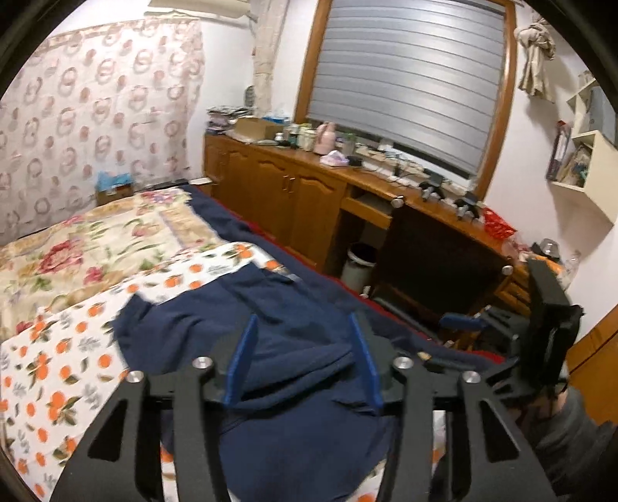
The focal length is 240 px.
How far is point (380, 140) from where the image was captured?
4.327 ft

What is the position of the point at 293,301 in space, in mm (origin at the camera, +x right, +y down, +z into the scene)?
(-14, 53, 305)

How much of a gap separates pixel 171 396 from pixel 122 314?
26.7 centimetres

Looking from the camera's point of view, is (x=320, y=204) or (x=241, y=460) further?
(x=320, y=204)

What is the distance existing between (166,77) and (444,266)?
206.3cm

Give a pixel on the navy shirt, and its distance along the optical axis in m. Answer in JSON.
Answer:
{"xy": [278, 347], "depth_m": 0.240}

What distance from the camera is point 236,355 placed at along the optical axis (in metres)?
0.081

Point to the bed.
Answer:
(58, 370)

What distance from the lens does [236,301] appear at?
0.290m

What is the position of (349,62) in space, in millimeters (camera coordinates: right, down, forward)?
(305, -1332, 1182)

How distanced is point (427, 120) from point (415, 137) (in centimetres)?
14.2

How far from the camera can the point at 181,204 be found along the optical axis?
1052mm

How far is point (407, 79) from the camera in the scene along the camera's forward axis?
1025 mm

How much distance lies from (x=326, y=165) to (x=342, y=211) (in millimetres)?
261

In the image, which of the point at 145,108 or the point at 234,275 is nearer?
the point at 234,275

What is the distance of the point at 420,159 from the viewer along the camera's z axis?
1.218 m

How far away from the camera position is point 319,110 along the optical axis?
146.8 cm

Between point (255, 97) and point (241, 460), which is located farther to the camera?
point (255, 97)

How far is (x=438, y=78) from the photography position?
2.966 feet
